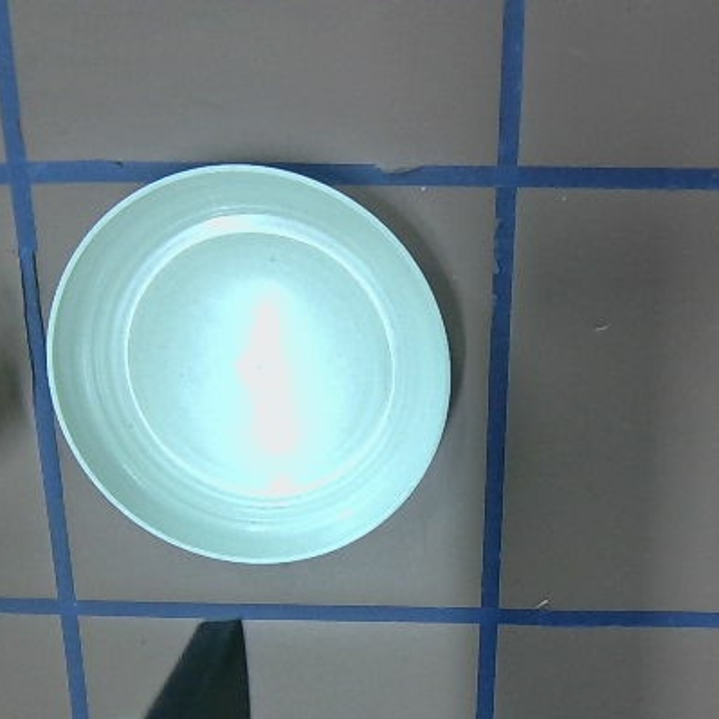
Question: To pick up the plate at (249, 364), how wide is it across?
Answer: About 0.196 m

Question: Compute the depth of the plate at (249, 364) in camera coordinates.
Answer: About 0.430 m

